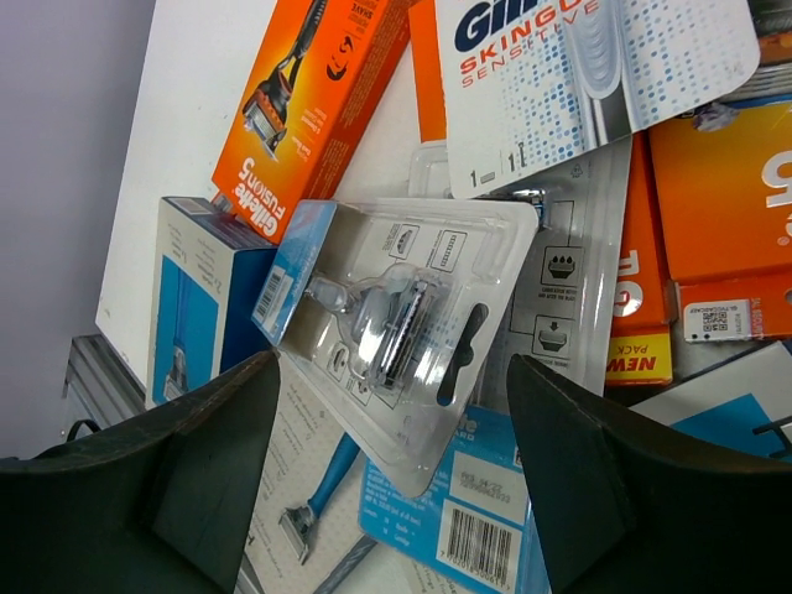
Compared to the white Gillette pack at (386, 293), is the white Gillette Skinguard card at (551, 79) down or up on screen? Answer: up
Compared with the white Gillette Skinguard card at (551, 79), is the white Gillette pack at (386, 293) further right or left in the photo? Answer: left
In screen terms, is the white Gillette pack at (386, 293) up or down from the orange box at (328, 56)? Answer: down
